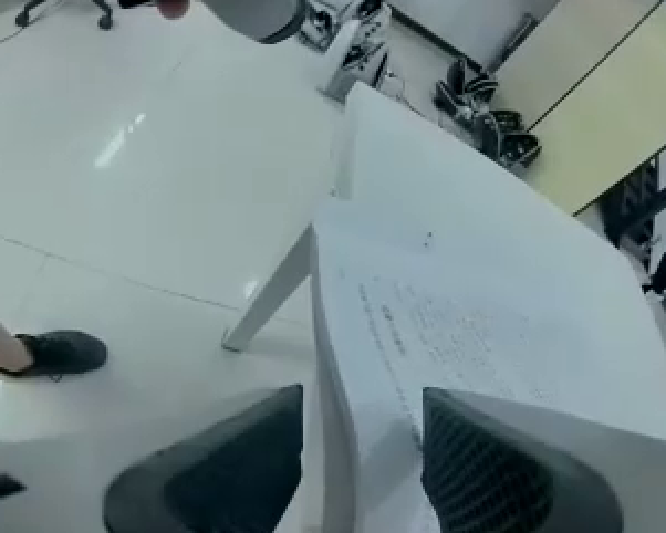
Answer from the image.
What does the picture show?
A gripper's two dark jaws are held over a white surface with printed text, above a pale, shiny floor.
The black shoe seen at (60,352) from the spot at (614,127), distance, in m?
2.89 meters
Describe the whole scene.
Two dark gripper jaws reach in from the bottom over a white surface with rows of small text. A foot in a black shoe is on the glossy pale floor at the left. Pale yellow panels and a cluster of dark items are at the upper right.
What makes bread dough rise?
Yeast
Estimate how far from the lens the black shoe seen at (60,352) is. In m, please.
0.59 meters
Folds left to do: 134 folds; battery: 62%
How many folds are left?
134 folds
